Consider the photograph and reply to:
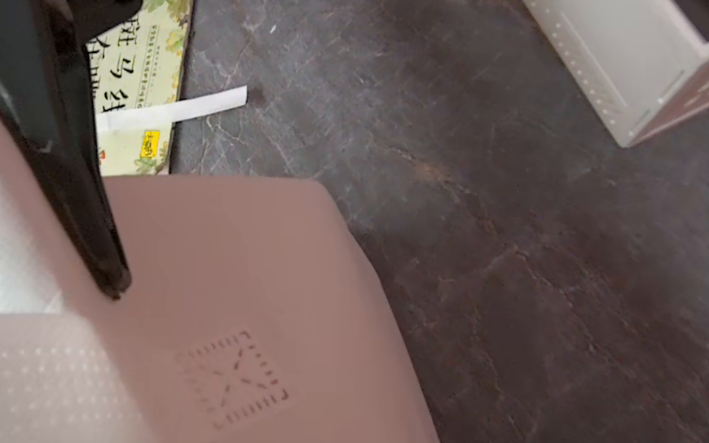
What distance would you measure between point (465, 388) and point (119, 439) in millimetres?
257

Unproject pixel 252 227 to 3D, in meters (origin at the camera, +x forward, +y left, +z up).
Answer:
(0.181, 0.035, -0.002)

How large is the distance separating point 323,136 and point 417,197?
0.069 m

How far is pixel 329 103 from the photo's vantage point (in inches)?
14.27

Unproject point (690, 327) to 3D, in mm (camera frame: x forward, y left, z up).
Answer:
(314, -162, -51)

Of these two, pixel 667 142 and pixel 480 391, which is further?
pixel 667 142

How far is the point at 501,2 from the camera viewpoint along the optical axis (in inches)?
14.48

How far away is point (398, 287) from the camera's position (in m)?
0.330

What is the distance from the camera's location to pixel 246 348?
137 mm

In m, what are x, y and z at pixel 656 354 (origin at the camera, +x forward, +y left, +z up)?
(0.312, -0.146, -0.063)

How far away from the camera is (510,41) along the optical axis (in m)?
0.361

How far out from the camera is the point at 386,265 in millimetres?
334

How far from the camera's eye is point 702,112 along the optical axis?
0.338 m

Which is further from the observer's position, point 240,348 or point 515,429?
point 515,429

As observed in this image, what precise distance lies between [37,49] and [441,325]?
26.3 cm

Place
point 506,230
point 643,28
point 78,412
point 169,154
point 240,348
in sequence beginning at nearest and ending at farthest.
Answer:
point 78,412 → point 240,348 → point 643,28 → point 506,230 → point 169,154

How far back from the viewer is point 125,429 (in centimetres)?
8.3

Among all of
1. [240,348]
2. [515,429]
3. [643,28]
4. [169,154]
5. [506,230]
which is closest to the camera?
[240,348]

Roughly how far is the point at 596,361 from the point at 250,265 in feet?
0.719

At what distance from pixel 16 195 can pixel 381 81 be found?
29.3 centimetres

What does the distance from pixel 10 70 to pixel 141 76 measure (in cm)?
30.2

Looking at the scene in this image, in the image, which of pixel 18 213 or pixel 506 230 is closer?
pixel 18 213

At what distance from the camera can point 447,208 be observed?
13.36 inches
